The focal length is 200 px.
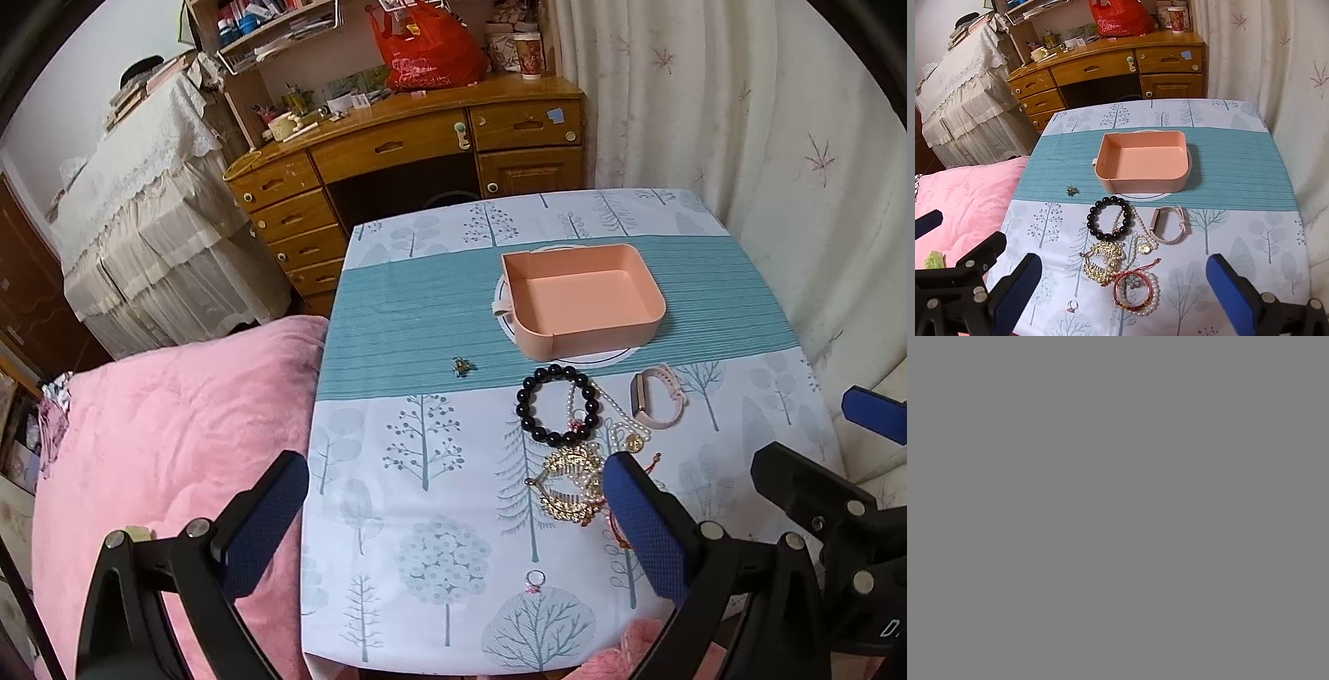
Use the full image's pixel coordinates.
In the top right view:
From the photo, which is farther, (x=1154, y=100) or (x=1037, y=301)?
(x=1154, y=100)

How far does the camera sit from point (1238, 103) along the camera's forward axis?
0.515 meters

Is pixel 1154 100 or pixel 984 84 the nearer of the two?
pixel 1154 100

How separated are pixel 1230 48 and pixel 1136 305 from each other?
756mm

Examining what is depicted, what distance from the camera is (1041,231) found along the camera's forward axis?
377 mm

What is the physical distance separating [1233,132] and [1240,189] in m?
0.170

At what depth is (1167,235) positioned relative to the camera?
0.319 m

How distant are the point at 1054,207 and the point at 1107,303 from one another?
230 mm

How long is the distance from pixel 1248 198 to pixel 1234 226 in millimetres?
70

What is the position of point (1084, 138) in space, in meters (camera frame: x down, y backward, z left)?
(-0.080, -0.532, 0.101)

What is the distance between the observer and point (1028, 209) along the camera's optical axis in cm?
42.2

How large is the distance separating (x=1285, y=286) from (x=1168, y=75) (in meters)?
1.021

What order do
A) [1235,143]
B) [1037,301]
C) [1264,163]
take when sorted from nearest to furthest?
1. [1037,301]
2. [1264,163]
3. [1235,143]

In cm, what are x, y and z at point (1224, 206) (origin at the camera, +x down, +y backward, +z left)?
(6.6, -32.7, -18.8)

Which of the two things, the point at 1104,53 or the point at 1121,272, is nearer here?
the point at 1121,272

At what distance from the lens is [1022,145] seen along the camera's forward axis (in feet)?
4.569

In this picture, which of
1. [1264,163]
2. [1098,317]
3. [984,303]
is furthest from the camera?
[1264,163]

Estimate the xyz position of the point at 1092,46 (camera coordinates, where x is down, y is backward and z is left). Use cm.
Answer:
(-70.7, -98.9, 16.8)

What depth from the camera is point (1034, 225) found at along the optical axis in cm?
38.9

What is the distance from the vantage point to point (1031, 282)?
0.290ft

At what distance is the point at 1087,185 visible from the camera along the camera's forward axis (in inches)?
16.77

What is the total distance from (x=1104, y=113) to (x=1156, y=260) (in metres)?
0.448

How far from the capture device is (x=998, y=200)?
2.156 ft
